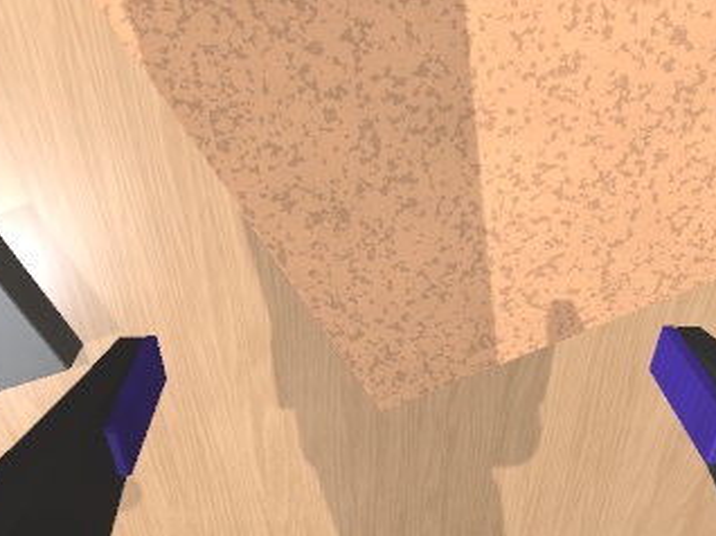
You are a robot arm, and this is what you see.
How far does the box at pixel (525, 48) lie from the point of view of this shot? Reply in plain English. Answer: Somewhere near 7.3 inches.
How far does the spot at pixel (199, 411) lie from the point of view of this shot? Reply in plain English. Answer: Somewhere near 14.0 inches.
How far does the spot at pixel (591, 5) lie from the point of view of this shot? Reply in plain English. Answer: Somewhere near 7.1 inches.
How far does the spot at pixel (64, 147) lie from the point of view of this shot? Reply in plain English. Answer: Somewhere near 10.9 inches.
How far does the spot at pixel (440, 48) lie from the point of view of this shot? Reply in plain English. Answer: Somewhere near 7.3 inches.
